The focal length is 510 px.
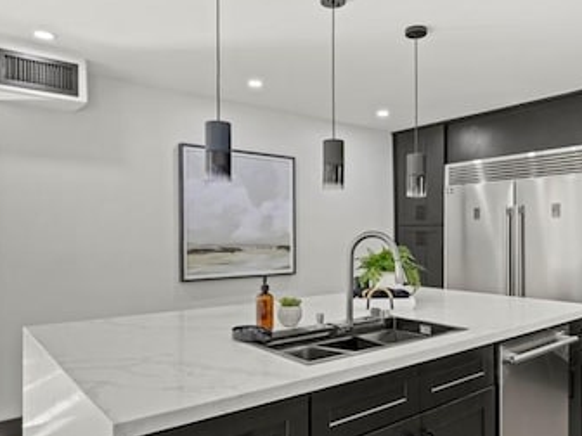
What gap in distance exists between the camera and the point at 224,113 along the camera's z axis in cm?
446

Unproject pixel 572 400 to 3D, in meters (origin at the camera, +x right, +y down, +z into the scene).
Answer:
(1.41, 0.91, 2.38)

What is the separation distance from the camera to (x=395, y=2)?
99.2 inches

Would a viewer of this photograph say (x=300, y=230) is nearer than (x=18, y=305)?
No

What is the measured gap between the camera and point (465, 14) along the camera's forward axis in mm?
2640

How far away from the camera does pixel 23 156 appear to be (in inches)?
139

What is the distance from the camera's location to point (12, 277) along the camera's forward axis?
11.4 feet

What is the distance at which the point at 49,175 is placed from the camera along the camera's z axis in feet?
11.9

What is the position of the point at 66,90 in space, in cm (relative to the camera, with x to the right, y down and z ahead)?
(-139, -79, 338)

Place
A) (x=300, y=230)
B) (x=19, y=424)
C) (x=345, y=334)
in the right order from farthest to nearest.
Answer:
(x=300, y=230) > (x=19, y=424) > (x=345, y=334)

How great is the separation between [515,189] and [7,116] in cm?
392

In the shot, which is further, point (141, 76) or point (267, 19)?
point (141, 76)

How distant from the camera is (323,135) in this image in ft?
16.5

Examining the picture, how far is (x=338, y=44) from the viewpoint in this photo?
10.2 ft

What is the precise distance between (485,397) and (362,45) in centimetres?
214

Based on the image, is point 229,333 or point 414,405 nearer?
point 414,405

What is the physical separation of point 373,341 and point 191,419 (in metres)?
1.04

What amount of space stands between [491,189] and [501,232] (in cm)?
42

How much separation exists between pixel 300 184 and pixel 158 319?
265 centimetres

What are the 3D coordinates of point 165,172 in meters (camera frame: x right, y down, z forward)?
(-0.96, -0.35, 4.11)

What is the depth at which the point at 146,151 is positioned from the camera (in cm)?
403

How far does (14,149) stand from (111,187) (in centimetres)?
64

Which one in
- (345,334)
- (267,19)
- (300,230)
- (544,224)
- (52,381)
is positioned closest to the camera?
(52,381)
